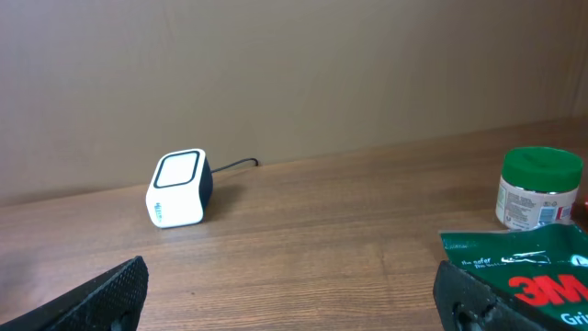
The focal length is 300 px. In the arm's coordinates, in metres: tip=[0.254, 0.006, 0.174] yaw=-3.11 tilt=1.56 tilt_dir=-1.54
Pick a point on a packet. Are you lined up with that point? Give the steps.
Packet: pixel (529, 262)
Spot straight below the gripper: below the picture
Offset right in the picture ~ 0.207 m
Offset up in the picture ~ 0.153 m
Picture right, in the arm's axes = (cos(yaw), sin(yaw)) = (cos(-3.11), sin(-3.11)) = (-1.000, -0.032)
Picture up, in the arm's axes = (-sin(yaw), cos(yaw)) = (0.032, -1.000)
Move = offset right * picture right + offset up * picture up = 0.207 * (-1.000, -0.032) + 0.153 * (0.032, -1.000) = (-0.202, -0.160) m
Target = tip + move = (0.254, 0.006) + (-0.202, -0.160) = (0.052, -0.154) m
Length of the move = sqrt((-0.202)**2 + (-0.160)**2) = 0.258 m
Lined up (within 0.02 m)? 0.258 >= 0.02, so no
